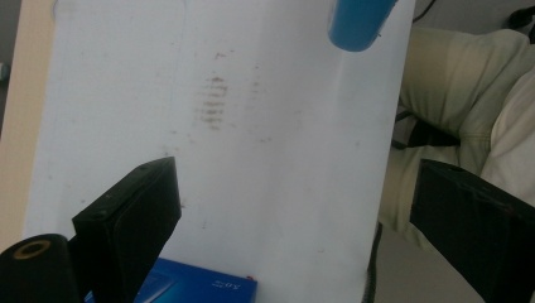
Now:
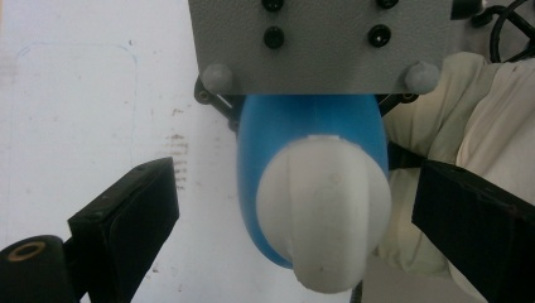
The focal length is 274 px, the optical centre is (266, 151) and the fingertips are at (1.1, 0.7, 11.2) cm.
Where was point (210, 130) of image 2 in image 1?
[249, 75]
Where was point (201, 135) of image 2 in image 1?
[240, 80]
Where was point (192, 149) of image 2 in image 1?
[230, 92]
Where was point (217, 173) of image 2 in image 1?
[252, 117]
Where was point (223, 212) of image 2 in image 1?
[254, 155]
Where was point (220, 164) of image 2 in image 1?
[256, 108]
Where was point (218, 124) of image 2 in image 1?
[259, 70]
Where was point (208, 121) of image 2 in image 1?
[249, 67]
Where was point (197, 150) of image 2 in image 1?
[235, 94]
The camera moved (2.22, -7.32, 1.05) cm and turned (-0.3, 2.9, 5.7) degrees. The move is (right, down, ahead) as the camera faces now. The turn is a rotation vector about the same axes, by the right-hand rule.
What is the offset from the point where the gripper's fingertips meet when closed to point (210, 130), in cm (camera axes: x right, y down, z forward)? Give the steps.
Match in image 1: (249, 75)
Lens distortion: small
Corrected for the turn = (249, 75) rotated by (0.3, -2.9, -5.7) degrees = (227, 76)
Shift in y = 76 - 130 = -54 px
Pixels from centre = 76 - 151 = -75 px
Depth = (focal length × move down - pixels from centre × move ahead) / shift = (274 × (-7.32) - (-75) × 1.05) / (-54) = (-2005.68 - (-78.75)) / (-54) = -1926.93 / (-54) = 35.7 cm
Right of the camera = (x - centre x) × depth / focal length = (210 - 266) × 35.7 / 274 = -7.3 cm
Down from the camera = (y - centre y) × depth / focal length = (130 - 151) × 35.7 / 274 = -2.7 cm
Offset = (right, down, depth) - fingertips = (-7.3, -2.7, 35.7) - (1.1, 0.7, 11.2) = (-8.4, -3.4, 24.5) cm
Between the fingers? no
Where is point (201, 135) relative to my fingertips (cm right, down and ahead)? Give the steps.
Match in image 1: (240, 80)
Lens distortion: small
Corrected for the turn = (240, 80) rotated by (0.3, -2.9, -5.7) degrees = (219, 82)
Shift in y = 82 - 135 = -53 px
Pixels from centre = 82 - 151 = -69 px
Depth = (focal length × move down - pixels from centre × move ahead) / shift = (274 × (-7.32) - (-69) × 1.05) / (-53) = (-2005.68 - (-72.45)) / (-53) = -1933.23 / (-53) = 36.5 cm
Right of the camera = (x - centre x) × depth / focal length = (201 - 266) × 36.5 / 274 = -8.7 cm
Down from the camera = (y - centre y) × depth / focal length = (135 - 151) × 36.5 / 274 = -2.1 cm
Offset = (right, down, depth) - fingertips = (-8.7, -2.1, 36.5) - (1.1, 0.7, 11.2) = (-9.8, -2.8, 25.3) cm
Between the fingers? no
